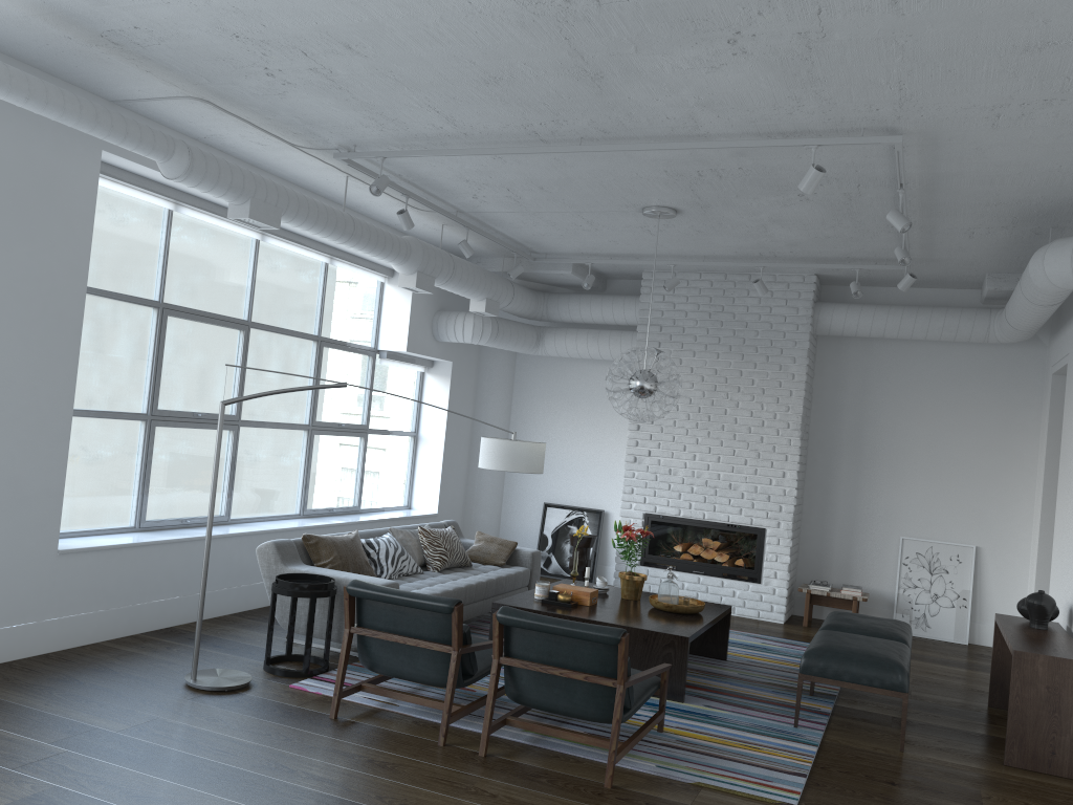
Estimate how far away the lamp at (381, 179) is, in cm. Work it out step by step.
Opposite edges: (385, 158), (370, 192)
True size ~ 23.1 cm
Size in pixels = sqrt((385 - 370)**2 + (192 - 158)**2) = 37 px
Focal length ~ 930 px
Distance = focal length * true size / size in pixels = 930 * 23.1 / 37 = 580.6 cm
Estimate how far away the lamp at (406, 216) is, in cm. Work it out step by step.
Opposite edges: (404, 195), (411, 230)
True size ~ 25.3 cm
Size in pixels = sqrt((411 - 404)**2 + (230 - 195)**2) = 36 px
Distance = focal length * true size / size in pixels = 930 * 25.3 / 36 = 653.6 cm
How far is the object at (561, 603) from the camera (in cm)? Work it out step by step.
Opposite edges: (541, 601), (577, 605)
True size ~ 24.8 cm
Size in pixels = sqrt((577 - 541)**2 + (605 - 601)**2) = 36 px
Distance = focal length * true size / size in pixels = 930 * 24.8 / 36 = 640.7 cm
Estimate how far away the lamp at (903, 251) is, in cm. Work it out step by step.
Opposite edges: (900, 234), (905, 266)
True size ~ 22.2 cm
Size in pixels = sqrt((905 - 900)**2 + (266 - 234)**2) = 32 px
Distance = focal length * true size / size in pixels = 930 * 22.2 / 32 = 645.2 cm
